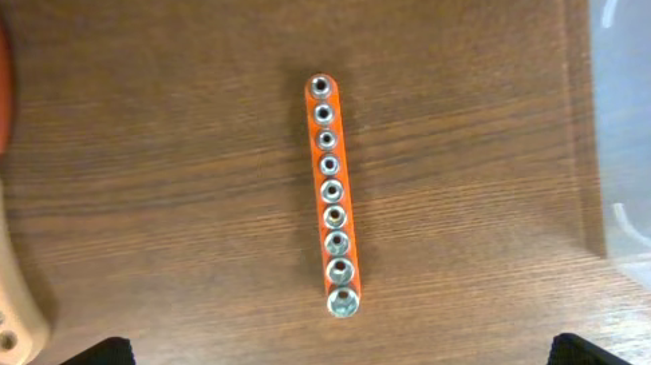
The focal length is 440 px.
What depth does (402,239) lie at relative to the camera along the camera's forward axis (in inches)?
9.13

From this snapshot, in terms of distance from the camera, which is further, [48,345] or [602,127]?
[48,345]

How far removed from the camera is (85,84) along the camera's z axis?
9.20 inches

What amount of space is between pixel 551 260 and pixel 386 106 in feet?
0.40

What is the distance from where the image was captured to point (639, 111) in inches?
8.64

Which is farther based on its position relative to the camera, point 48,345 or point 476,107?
point 48,345

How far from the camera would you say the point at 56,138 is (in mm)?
237

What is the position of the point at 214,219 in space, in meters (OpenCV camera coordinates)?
(-0.059, 0.020, 0.236)

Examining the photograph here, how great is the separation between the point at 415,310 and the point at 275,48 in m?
0.16

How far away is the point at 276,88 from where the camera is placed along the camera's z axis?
9.01 inches

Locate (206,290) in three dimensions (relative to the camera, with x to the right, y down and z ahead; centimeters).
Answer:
(-6.5, 6.0, 23.9)

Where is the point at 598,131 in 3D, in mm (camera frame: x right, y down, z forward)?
(143, -27, 222)

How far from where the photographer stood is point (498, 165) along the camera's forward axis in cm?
22.6

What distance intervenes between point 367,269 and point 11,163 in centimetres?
19.9

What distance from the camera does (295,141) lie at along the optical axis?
0.23 m

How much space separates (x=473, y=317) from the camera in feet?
0.76

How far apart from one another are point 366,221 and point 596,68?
0.14 m

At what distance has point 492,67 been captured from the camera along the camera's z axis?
0.731 feet

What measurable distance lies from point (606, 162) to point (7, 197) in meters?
0.32

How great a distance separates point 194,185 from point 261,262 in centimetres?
5.5

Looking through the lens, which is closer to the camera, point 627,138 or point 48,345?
point 627,138
